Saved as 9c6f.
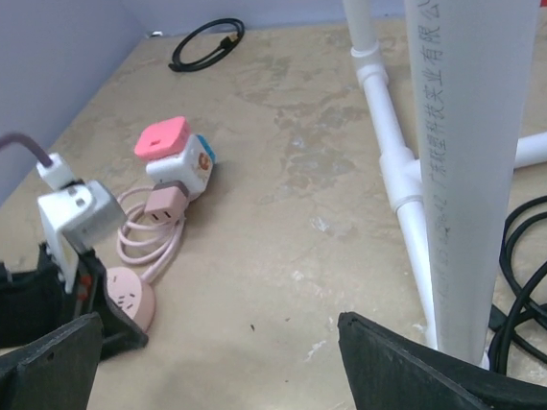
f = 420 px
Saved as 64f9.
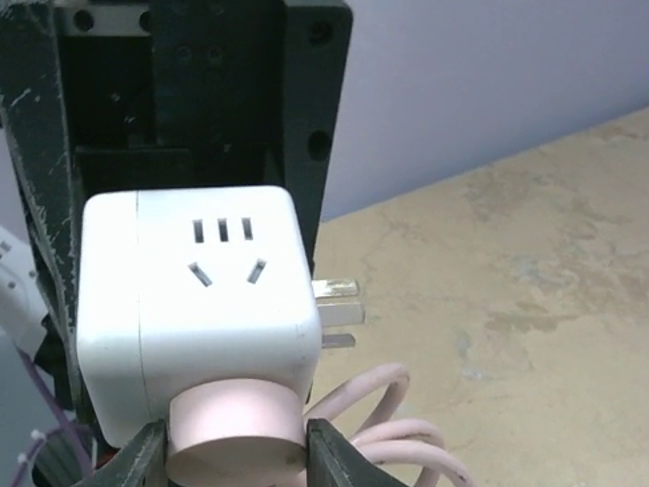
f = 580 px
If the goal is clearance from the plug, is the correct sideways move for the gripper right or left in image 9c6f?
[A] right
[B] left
A
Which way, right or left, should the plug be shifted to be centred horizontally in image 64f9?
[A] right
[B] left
A
